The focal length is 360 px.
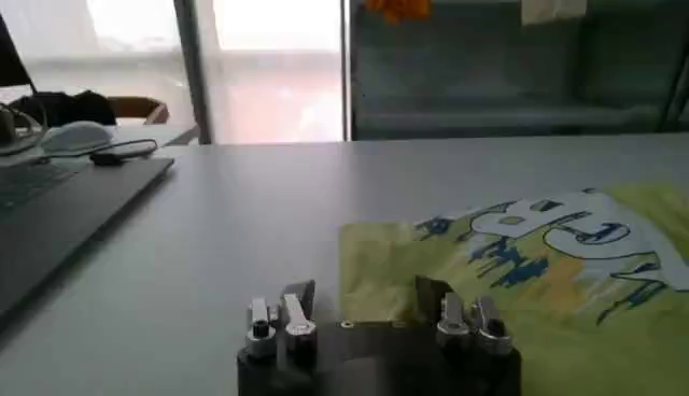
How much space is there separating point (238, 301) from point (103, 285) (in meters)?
0.10

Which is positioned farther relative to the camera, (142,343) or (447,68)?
(447,68)

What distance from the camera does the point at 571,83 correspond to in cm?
145.4

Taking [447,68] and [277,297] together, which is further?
[447,68]

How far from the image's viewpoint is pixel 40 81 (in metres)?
1.66

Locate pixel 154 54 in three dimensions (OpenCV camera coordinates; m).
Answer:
(-0.877, -0.679, 1.616)

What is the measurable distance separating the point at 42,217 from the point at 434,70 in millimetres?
1387

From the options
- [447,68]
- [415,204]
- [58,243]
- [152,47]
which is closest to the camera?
[58,243]

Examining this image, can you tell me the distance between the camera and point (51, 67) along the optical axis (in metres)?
1.64

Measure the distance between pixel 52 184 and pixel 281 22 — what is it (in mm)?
1375

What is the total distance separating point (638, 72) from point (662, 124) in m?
0.22

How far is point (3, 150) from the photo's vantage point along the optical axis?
58.8cm

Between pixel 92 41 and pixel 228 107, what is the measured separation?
65.8 centimetres

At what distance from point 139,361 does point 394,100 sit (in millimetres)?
1317

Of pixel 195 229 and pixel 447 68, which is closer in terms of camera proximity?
pixel 195 229

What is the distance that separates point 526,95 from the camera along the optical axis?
145.9 cm

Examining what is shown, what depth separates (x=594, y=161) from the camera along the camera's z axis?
0.48 m

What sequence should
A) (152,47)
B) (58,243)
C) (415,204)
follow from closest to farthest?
1. (58,243)
2. (415,204)
3. (152,47)

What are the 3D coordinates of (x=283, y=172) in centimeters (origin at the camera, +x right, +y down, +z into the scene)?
(-8.1, -3.9, 46.3)

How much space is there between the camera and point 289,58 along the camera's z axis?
159.6cm

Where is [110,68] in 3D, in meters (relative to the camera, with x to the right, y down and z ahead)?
(-1.097, -0.624, 1.640)

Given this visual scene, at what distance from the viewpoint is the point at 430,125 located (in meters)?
1.13

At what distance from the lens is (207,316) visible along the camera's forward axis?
0.22 meters
